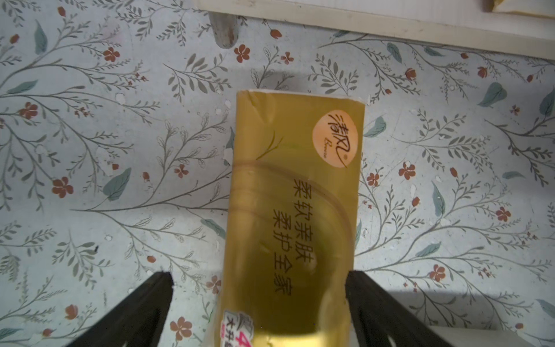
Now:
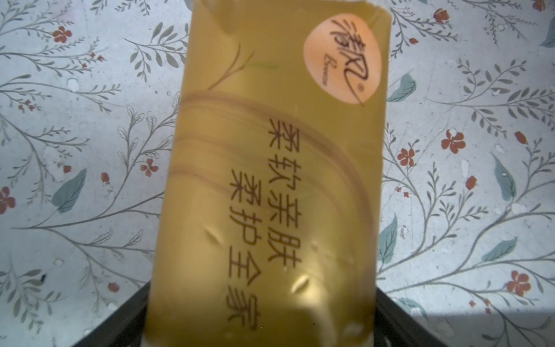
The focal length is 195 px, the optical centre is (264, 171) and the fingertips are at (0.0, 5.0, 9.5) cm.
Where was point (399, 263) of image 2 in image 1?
[360, 254]
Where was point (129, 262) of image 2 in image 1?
[164, 241]
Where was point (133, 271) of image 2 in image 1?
[166, 248]
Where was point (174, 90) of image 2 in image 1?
[203, 112]
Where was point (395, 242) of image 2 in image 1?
[359, 239]
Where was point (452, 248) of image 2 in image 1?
[396, 246]
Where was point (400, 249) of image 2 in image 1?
[361, 245]
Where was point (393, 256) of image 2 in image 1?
[356, 249]
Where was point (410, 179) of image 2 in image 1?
[373, 195]
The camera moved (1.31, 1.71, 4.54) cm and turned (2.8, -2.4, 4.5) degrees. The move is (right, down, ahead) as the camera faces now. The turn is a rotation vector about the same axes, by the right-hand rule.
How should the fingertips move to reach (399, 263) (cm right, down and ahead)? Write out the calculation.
Same point in image 1: (360, 254)
Lens distortion: small, but non-square pixels can throw off triangulation
Estimated depth ≈ 12.8 cm
Right of the camera ≈ 9.0 cm
Down from the camera ≈ 5.7 cm
Offset = (right, down, depth) − fingertips = (9.0, 5.7, 12.8) − (0.0, 5.0, 9.5) = (9.0, 0.7, 3.3) cm
Between the fingers? no
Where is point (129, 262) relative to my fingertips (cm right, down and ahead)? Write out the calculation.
Same point in image 1: (164, 241)
Lens distortion: small
With the camera's turn undone = (164, 241) rotated by (-2.8, 2.4, -4.5) degrees = (178, 258)
Disparity in x = 178 − 129 = 49 px
Pixels from centre = 178 − 264 = -86 px
Depth = (focal length × move right − pixels from centre × move ahead) ÷ disparity = (195 × 1.31 − (-86) × 4.54) ÷ 49 = (255.45 − (-390.44)) ÷ 49 = 645.89 ÷ 49 = 13.2 cm
Right of the camera ≈ -9.1 cm
Down from the camera ≈ 5.8 cm
Offset = (right, down, depth) − fingertips = (-9.1, 5.8, 13.2) − (0.0, 5.0, 9.5) = (-9.1, 0.8, 3.7) cm
Between the fingers? no
